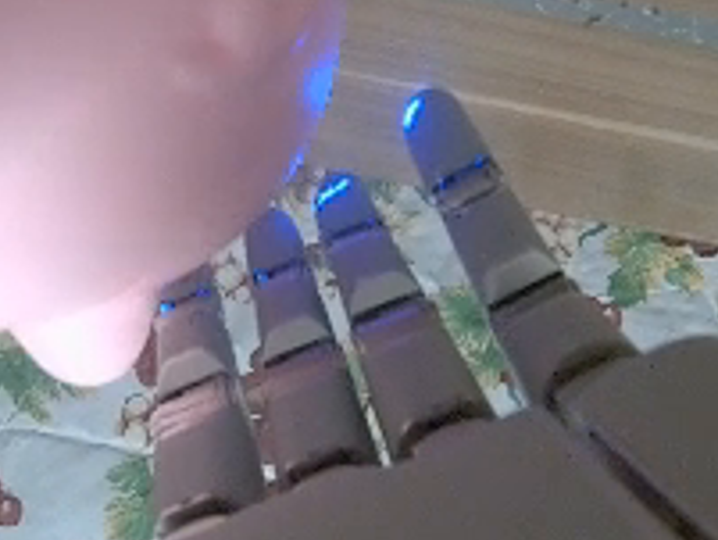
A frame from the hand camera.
Query: Report the depth value at pixel (641, 262). Measure in inches. A rough figure will do. Don't use digits.
Result: twenty-two inches
Query: Report the depth value at pixel (659, 73). Measure in inches. A rough figure will do. Don't use digits.
Result: thirteen inches
Query: Report the depth value at pixel (362, 66). Measure in inches. A rough figure will do. Don't use digits.
Result: fourteen inches
Query: Report the depth value at pixel (591, 230). Measure in inches. A rough figure will do. Don't use digits.
Result: twenty-two inches
Query: Report the depth value at pixel (523, 48). Measure in inches. A rough figure will do. Don't use digits.
Result: thirteen inches
Query: Report the depth value at pixel (12, 395). Measure in inches. A rough figure will do. Don't use digits.
Result: nineteen inches
Query: Let me know the depth of pixel (376, 87). Measure in inches. A rough figure will do. Don't use digits.
Result: fifteen inches
Query: Now find how far pixel (12, 395) is from pixel (641, 262). Measure in inches. A rough figure will do. Don't use digits.
Result: seventeen inches
